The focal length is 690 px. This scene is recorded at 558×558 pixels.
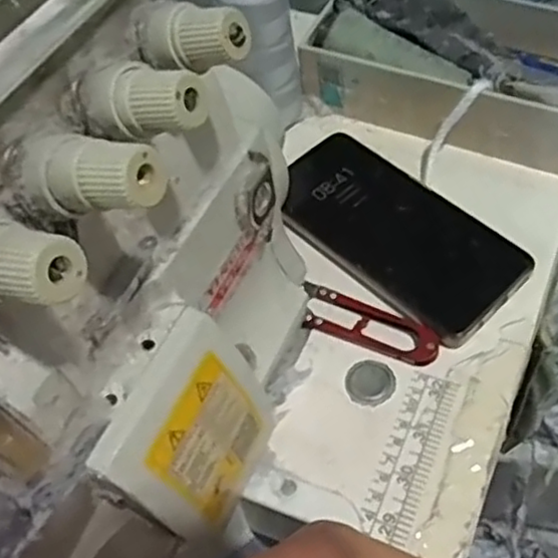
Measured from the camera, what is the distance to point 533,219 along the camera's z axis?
42.2cm

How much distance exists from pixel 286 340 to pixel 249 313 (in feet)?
0.107

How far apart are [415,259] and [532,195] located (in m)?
0.101

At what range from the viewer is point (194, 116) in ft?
0.680

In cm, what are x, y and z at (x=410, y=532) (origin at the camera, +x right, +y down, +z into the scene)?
(6.2, 12.0, 32.1)

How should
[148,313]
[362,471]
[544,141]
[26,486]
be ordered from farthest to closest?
[544,141], [362,471], [148,313], [26,486]

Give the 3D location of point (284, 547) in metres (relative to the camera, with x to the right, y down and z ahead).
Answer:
(0.002, 0.086, 0.224)

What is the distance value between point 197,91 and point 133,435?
0.121 meters

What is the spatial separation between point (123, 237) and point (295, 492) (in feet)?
0.526

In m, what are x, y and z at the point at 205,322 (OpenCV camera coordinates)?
(-0.028, 0.017, 0.280)

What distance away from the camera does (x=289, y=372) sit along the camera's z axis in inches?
14.79

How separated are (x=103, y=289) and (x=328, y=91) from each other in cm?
29.6

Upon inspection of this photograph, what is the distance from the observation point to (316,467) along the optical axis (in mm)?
345

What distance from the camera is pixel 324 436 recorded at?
355 mm

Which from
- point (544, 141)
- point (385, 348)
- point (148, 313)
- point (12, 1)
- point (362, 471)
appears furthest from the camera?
point (544, 141)

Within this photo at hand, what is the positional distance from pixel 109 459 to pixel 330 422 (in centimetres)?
14.2

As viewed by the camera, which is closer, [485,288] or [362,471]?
[362,471]

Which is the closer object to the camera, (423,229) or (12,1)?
(12,1)

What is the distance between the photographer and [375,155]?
45.5cm

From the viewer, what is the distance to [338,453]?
0.349 metres

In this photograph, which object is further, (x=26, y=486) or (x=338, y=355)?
(x=338, y=355)

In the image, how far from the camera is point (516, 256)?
1.284 feet

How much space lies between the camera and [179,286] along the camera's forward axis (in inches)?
11.87
